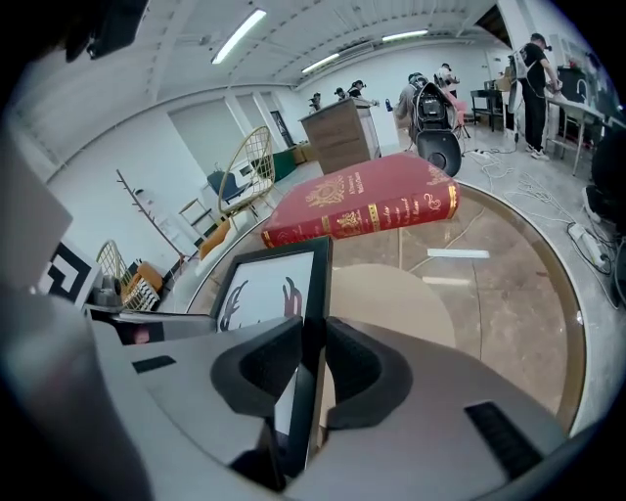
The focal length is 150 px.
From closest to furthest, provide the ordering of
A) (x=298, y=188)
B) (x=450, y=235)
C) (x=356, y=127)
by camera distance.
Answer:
1. (x=298, y=188)
2. (x=450, y=235)
3. (x=356, y=127)

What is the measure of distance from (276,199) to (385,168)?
223.4 cm

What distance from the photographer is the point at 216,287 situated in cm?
32.1

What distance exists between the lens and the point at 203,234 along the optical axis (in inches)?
94.98

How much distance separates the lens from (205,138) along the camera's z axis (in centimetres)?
228.7

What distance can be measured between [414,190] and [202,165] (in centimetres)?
358.4

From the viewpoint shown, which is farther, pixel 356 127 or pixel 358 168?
pixel 356 127

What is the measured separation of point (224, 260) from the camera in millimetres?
351

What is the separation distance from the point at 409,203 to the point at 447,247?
0.65 m

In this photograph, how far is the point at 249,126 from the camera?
3.00 m

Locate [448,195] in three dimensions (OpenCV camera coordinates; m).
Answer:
(0.151, -0.058, 0.130)

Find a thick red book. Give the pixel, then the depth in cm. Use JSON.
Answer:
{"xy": [362, 211], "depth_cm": 17.2}

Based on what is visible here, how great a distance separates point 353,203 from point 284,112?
5.82m

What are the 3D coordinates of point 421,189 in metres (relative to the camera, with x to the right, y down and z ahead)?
(0.123, -0.066, 0.145)

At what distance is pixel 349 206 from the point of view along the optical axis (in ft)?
0.60

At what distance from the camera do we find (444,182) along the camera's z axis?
134 millimetres

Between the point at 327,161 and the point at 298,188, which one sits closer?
the point at 298,188

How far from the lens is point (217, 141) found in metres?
2.52
